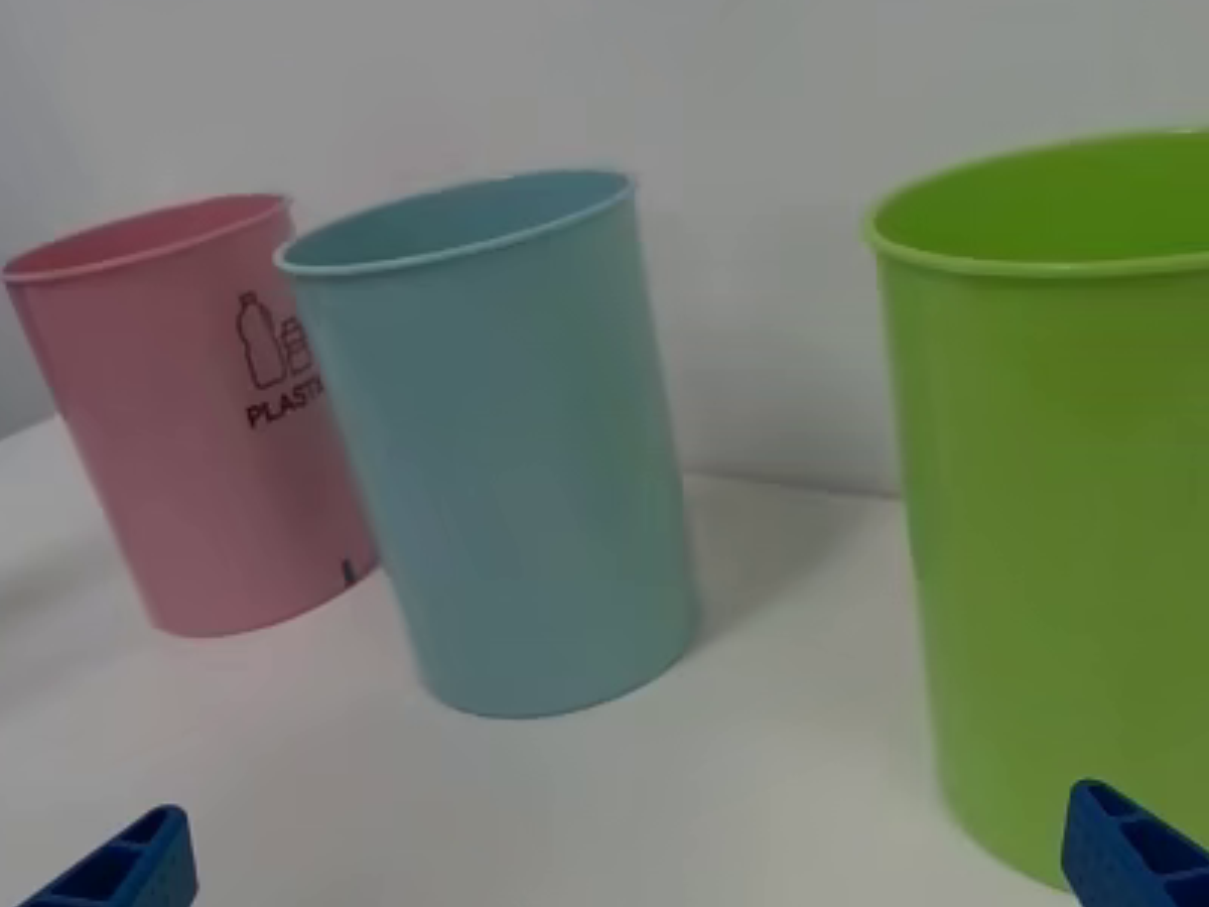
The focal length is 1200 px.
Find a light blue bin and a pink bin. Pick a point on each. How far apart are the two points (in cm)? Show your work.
Light blue bin: pixel (515, 451), depth ≈ 47.5 cm
Pink bin: pixel (197, 427), depth ≈ 61.6 cm
Gap across the image ≈ 17.8 cm
Depth gap = 61.6 − 47.5 = 14.1 cm
Total distance = √(gap across the image² + depth gap²) = √(17.8² + 14.1²) = 22.7 cm
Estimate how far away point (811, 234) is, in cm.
60.1
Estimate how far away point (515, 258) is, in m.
0.439
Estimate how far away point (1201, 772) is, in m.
0.342
